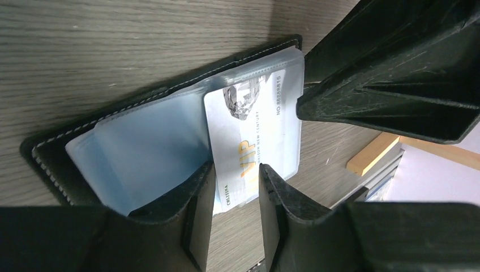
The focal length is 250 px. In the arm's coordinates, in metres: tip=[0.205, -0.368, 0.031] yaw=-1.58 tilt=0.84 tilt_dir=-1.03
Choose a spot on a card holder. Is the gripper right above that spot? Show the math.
Card holder: at (42, 170)
Where the gripper would land: (234, 166)
Offset right in the image ≈ -0.086 m
Offset up in the image ≈ 0.030 m
Image right, in the arm's axes = (cos(yaw), sin(yaw)) = (cos(-1.58), sin(-1.58)) = (-0.009, -1.000)
Image up, in the arm's axes = (-sin(yaw), cos(yaw)) = (1.000, -0.009)
Move = offset right × image right + offset up × image up = -0.086 × (-0.009, -1.000) + 0.030 × (1.000, -0.009) = (0.031, 0.086) m
Goal = tip + move = (0.205, -0.368) + (0.031, 0.086) = (0.236, -0.282) m
Distance to move = √(0.031² + 0.086²) = 0.091 m
Lined up (within 0.02 m)? 0.091 ≥ 0.02, so no
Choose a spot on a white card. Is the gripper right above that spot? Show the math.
White card: at (255, 130)
Where the gripper would land: (234, 166)
Offset right in the image ≈ 0.015 m
Offset up in the image ≈ 0.020 m
Image right, in the arm's axes = (cos(yaw), sin(yaw)) = (cos(-1.58), sin(-1.58)) = (-0.009, -1.000)
Image up, in the arm's axes = (-sin(yaw), cos(yaw)) = (1.000, -0.009)
Move = offset right × image right + offset up × image up = 0.015 × (-0.009, -1.000) + 0.020 × (1.000, -0.009) = (0.020, -0.015) m
Goal = tip + move = (0.205, -0.368) + (0.020, -0.015) = (0.225, -0.383) m
Distance to move = √(0.020² + (-0.015)²) = 0.025 m
Lined up (within 0.02 m)? 0.025 ≥ 0.02, so no
